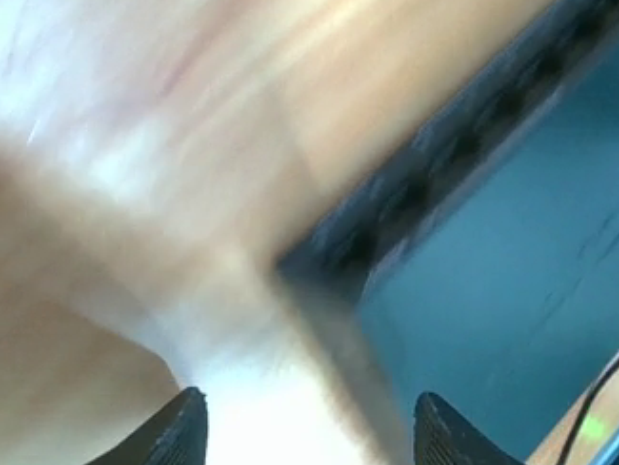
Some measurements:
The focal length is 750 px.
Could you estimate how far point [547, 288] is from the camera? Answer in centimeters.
About 18.0cm

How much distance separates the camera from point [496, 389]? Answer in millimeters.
About 180mm

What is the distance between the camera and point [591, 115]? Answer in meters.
About 0.166m

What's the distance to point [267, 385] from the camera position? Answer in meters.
About 0.165m

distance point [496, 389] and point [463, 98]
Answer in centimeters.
About 7.0cm

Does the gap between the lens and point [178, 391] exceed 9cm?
Yes

